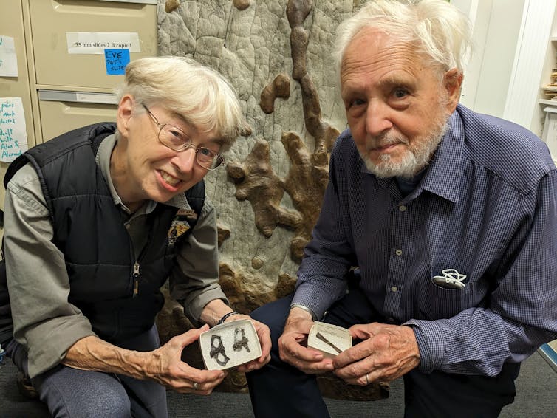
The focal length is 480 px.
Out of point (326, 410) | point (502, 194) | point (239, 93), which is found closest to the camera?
point (502, 194)

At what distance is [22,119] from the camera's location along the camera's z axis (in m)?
2.26

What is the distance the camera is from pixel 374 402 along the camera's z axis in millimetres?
2219

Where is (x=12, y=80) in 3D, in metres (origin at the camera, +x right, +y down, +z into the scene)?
(-1.23, -0.59, 2.21)

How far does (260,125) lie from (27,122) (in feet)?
3.66

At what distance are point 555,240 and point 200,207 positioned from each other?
1007mm

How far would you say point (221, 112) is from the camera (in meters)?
1.31

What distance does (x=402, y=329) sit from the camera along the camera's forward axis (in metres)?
1.33

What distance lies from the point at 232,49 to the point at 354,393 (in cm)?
164

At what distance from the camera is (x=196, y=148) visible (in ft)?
4.32

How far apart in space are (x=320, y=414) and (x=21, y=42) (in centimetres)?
200

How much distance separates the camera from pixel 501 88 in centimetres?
267

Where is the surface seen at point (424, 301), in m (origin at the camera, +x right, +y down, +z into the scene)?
(0.43, 0.27, 1.41)

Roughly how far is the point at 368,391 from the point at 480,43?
201 centimetres

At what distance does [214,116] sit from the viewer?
1293mm

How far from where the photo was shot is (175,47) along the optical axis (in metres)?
2.06

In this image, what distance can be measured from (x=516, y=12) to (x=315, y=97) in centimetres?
133

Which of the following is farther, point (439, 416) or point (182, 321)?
point (182, 321)

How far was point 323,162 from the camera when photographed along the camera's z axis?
6.89ft

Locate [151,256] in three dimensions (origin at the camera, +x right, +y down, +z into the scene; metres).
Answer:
(-0.39, 0.15, 1.47)

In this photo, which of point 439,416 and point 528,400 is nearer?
point 439,416

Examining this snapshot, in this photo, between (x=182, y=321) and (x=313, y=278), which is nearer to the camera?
(x=313, y=278)

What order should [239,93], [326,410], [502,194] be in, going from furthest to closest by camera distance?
[239,93]
[326,410]
[502,194]
